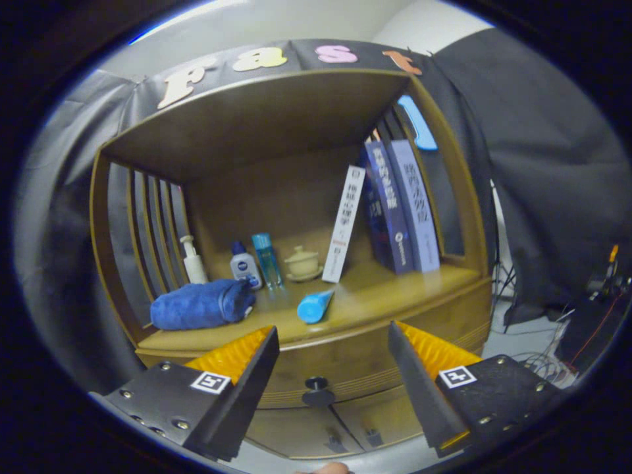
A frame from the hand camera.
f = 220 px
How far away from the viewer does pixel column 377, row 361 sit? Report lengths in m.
0.206 metres.
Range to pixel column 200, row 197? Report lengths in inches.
21.5 inches.
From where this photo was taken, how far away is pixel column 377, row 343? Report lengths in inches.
8.1 inches.
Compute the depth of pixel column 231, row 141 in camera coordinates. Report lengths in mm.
401 millimetres.
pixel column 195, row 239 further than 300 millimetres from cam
Yes.
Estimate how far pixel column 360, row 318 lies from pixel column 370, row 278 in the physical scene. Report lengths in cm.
15.1 centimetres.
